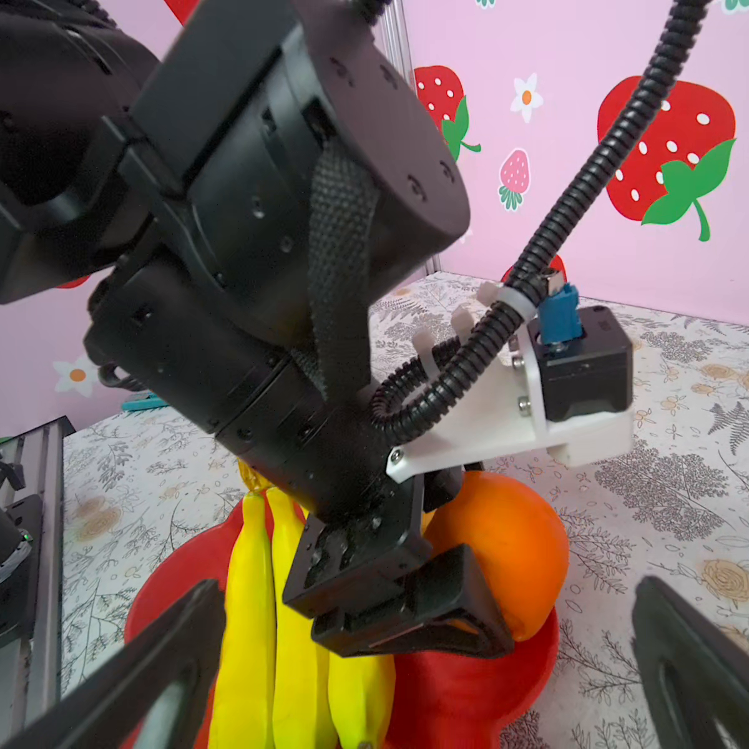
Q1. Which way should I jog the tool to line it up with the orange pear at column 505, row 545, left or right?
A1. right

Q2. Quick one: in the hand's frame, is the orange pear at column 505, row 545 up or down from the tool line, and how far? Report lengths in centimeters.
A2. down by 3.8 cm

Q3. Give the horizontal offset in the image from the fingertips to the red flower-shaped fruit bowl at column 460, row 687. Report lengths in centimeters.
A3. right by 1.8 cm

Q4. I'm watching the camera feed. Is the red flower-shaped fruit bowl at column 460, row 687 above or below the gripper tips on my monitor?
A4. below

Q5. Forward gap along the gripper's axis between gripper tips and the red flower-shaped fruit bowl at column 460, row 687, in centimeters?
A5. 6.1 cm

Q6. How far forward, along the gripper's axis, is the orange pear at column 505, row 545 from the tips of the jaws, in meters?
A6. 0.047 m

